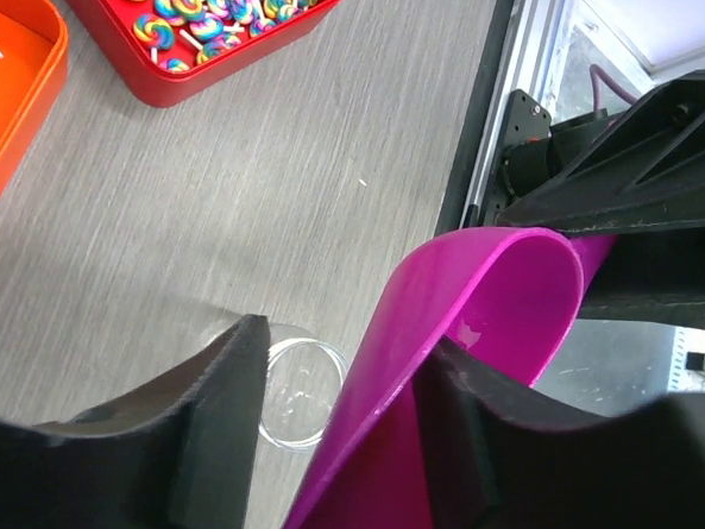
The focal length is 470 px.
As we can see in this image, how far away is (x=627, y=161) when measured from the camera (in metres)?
0.154

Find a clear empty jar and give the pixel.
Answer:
(299, 390)

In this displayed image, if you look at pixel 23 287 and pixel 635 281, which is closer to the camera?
pixel 635 281

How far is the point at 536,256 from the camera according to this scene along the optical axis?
0.136 m

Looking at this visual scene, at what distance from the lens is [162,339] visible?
0.338m

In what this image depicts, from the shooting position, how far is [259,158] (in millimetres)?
384

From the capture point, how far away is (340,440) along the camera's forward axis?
0.103 m

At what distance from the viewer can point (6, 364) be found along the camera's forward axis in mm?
288

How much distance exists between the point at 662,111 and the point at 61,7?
361 mm

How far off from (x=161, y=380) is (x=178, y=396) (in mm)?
11

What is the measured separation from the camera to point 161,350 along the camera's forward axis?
1.106 feet

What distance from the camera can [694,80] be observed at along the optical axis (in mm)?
151

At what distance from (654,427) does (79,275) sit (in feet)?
1.128

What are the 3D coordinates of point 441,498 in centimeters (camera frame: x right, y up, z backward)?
(2.1, -5.6, -11.1)

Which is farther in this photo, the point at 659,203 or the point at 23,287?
the point at 23,287

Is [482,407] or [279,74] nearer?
[482,407]

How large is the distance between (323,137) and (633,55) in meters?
0.553

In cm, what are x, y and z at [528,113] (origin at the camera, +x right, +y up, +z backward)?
(20.6, 17.7, -54.8)
